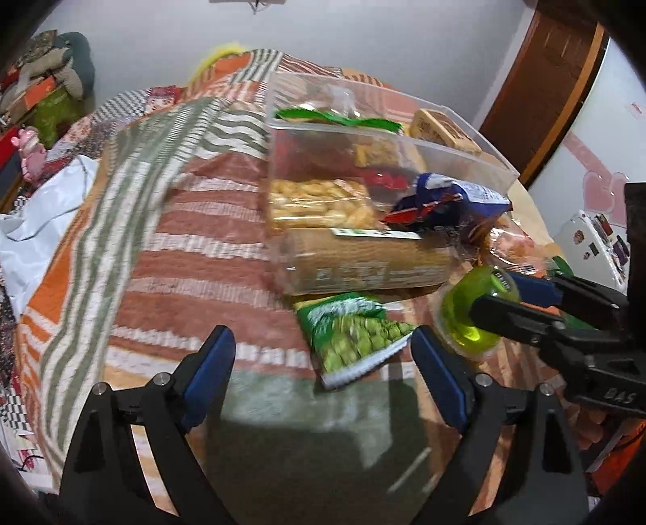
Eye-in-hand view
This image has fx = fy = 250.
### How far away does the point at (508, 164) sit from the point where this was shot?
20.2 cm.

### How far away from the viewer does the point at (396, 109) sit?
27.5 cm.

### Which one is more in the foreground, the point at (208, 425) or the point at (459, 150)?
The point at (208, 425).

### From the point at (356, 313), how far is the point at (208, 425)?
9.7 cm.

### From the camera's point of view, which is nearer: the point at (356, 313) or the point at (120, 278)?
The point at (356, 313).

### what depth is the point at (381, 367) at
12.9 cm.

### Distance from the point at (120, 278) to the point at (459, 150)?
30.7 cm.

